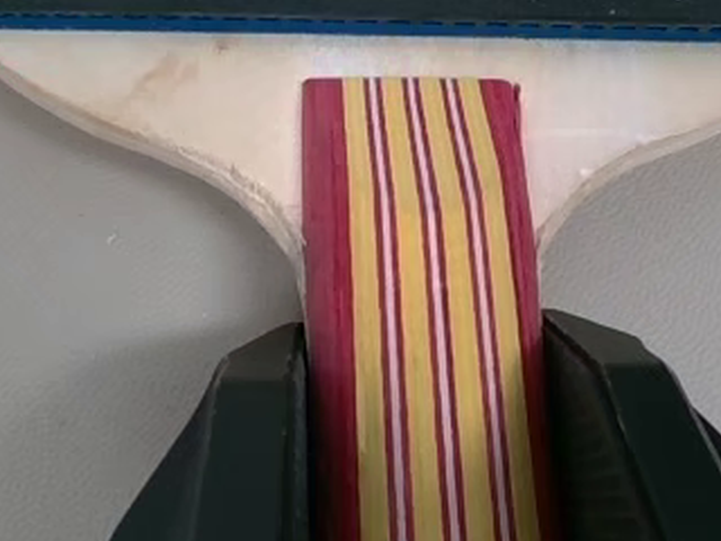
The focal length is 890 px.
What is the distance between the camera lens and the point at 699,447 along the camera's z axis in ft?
0.220

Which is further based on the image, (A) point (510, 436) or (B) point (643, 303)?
(B) point (643, 303)

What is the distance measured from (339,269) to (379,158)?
1.3 cm

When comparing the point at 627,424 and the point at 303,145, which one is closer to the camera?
the point at 627,424

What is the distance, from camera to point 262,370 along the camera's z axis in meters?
0.077

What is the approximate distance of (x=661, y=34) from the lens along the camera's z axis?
0.109 m

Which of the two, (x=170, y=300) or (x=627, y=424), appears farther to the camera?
(x=170, y=300)

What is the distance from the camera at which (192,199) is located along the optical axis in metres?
0.113

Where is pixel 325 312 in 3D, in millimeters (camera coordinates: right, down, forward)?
(-3, 4, 87)

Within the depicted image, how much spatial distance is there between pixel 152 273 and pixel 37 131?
0.025 metres

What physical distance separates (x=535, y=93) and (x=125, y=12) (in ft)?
0.160

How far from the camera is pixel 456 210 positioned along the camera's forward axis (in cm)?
9.0

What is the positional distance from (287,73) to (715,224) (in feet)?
0.204

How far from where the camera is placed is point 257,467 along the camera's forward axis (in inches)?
2.58

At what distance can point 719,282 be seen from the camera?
118 millimetres

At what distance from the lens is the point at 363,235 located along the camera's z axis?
8.9 cm

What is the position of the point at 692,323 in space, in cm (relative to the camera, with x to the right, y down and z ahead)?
(4.3, 0.7, 11.6)

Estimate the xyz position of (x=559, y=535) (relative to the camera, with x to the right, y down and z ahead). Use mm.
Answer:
(18, 24, 80)

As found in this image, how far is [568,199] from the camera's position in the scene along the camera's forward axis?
0.102m

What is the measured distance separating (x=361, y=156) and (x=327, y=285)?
1.5 centimetres

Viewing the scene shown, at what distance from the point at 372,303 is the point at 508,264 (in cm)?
1.4
